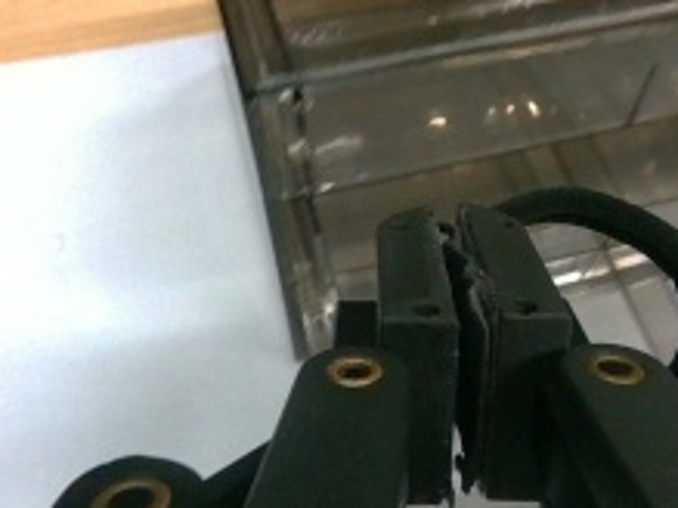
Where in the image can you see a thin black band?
(654, 255)

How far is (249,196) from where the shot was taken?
0.754ft

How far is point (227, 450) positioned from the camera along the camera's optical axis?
0.605ft

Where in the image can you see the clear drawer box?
[589, 69]

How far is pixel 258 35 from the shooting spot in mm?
115

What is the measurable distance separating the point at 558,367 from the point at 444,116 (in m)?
0.068

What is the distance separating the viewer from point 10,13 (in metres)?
0.316

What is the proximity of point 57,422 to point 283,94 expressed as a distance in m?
0.128

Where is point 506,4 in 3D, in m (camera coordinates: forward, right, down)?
(0.118, 0.030, -0.045)

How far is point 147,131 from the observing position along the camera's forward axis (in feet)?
0.811

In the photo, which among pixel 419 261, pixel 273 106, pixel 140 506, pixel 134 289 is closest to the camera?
pixel 140 506

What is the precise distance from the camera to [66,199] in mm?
232

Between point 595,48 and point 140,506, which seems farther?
point 595,48

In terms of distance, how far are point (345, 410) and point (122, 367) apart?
0.487 feet

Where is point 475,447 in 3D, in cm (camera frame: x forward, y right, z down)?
(8.2, 1.7, 2.4)

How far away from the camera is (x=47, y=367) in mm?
200

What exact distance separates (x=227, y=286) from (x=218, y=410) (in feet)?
0.130

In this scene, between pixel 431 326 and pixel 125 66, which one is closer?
pixel 431 326

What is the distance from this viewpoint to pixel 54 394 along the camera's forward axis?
195 mm
